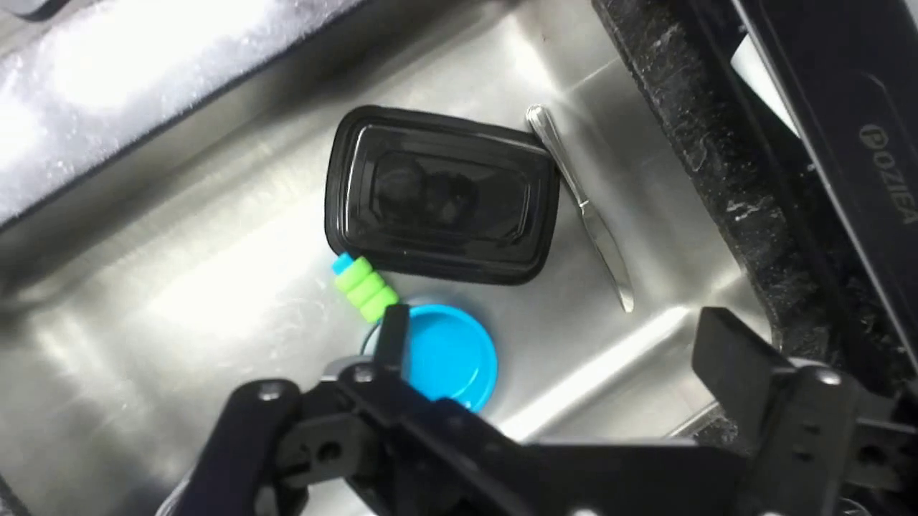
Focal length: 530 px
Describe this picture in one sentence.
A robot gripper is over a metal sink holding a black plastic container, a butter knife, a round blue item and a small ridged green object.
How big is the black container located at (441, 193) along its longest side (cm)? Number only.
21.1
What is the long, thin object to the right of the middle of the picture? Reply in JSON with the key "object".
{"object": "knife"}
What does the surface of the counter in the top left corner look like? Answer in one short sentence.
It is speckled and shiny, with bright glare on it.
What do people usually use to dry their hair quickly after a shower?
A hair dryer
